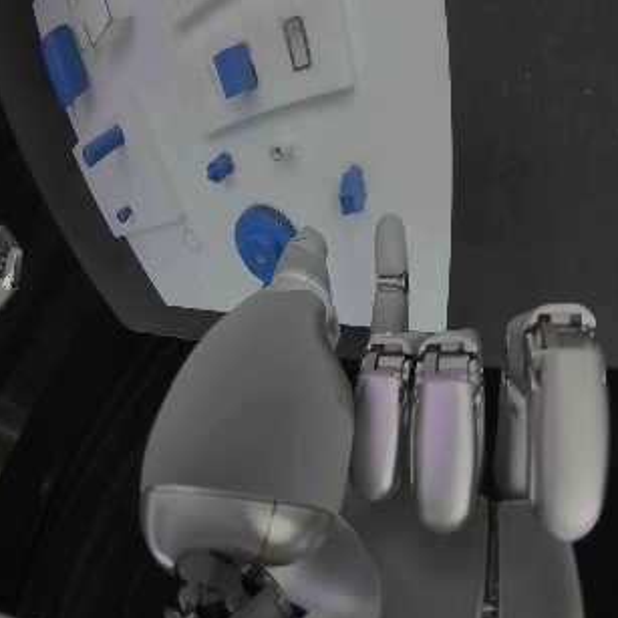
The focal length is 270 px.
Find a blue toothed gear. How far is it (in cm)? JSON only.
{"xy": [262, 234], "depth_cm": 19.5}
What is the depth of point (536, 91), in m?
0.10
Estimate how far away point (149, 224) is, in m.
0.23
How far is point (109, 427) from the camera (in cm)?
77.1
